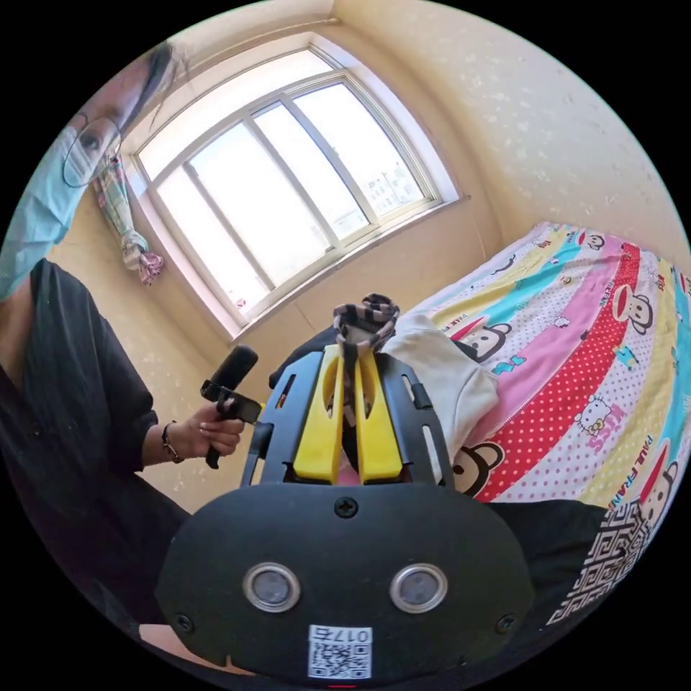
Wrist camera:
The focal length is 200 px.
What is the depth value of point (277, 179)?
It's 95.0 centimetres away.

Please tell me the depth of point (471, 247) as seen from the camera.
Approximately 107.0 centimetres.

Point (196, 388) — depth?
Close to 110.9 centimetres.

